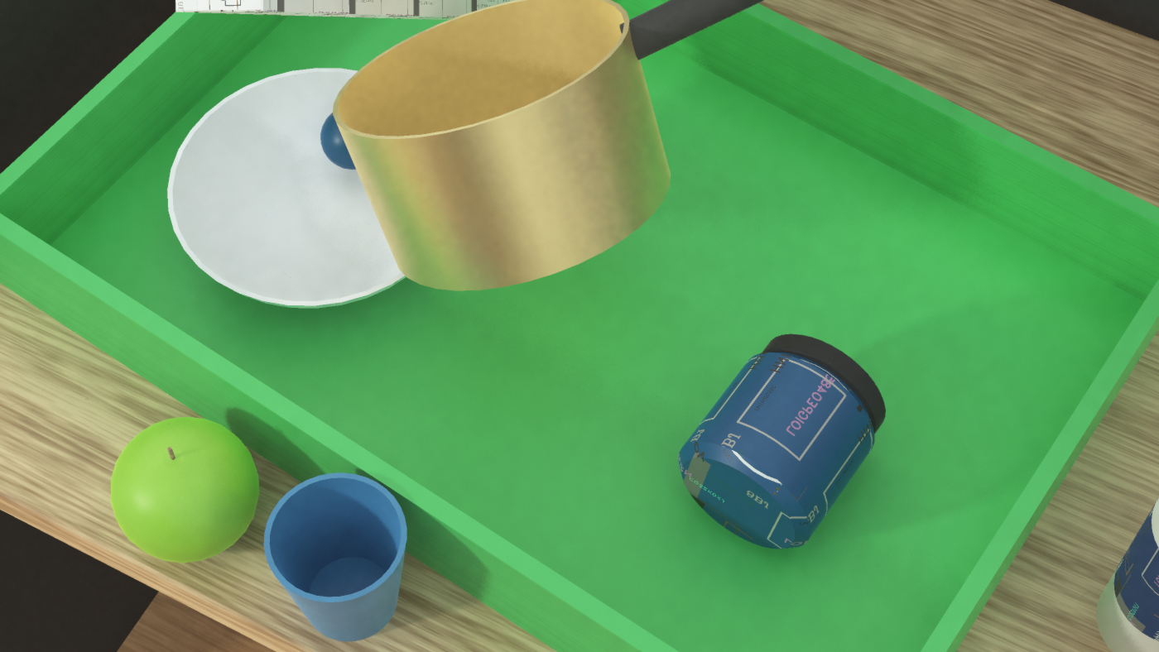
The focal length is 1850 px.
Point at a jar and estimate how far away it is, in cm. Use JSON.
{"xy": [783, 441], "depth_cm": 97.7}
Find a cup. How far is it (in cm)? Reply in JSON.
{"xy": [339, 553], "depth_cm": 102.6}
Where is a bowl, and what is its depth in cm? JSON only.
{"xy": [278, 198], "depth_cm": 115.8}
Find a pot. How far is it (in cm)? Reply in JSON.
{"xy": [525, 160], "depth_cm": 94.8}
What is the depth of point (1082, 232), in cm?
111.2
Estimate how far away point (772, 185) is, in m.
1.170
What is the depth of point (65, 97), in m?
1.295
